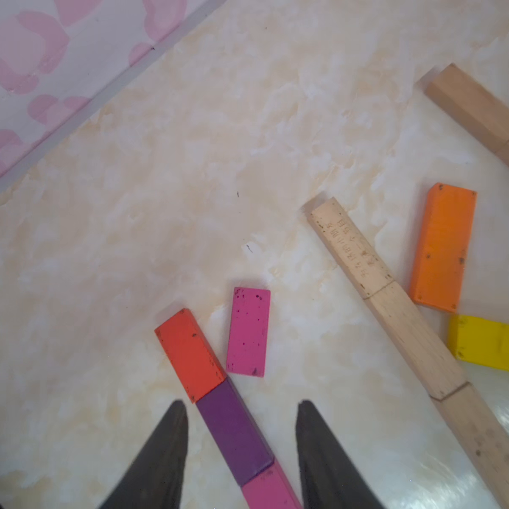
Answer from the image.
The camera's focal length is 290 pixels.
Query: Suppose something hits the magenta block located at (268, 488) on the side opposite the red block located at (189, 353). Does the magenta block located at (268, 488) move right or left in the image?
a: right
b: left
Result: b
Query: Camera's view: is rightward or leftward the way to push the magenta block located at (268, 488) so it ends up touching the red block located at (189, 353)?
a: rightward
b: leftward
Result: b
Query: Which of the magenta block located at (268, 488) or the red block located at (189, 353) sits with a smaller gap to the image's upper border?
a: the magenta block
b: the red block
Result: b
